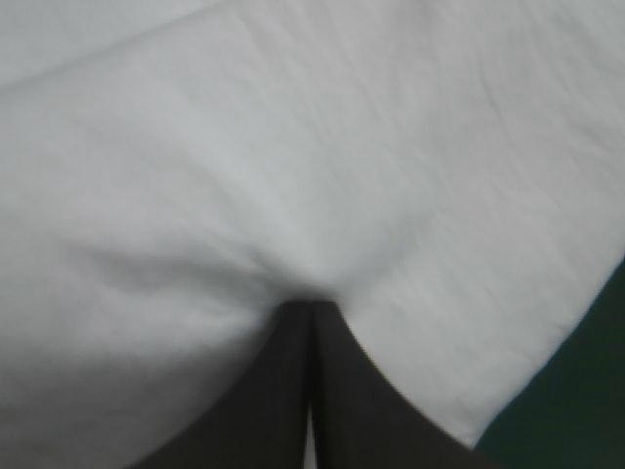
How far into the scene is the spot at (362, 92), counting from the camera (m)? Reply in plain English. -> In camera coordinates, the spot at (362, 92) has a depth of 0.132 m.
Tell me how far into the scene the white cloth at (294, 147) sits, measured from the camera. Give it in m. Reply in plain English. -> In camera coordinates, the white cloth at (294, 147) has a depth of 0.120 m.
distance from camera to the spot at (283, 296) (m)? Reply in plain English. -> The estimated depth of the spot at (283, 296) from the camera is 0.117 m.
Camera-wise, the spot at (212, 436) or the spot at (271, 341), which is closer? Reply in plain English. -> The spot at (212, 436) and the spot at (271, 341) differ in depth, and the closer of them is the spot at (212, 436).
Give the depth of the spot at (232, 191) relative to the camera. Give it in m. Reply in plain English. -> Relative to the camera, the spot at (232, 191) sits at a depth of 0.110 m.
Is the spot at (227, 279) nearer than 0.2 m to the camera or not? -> yes
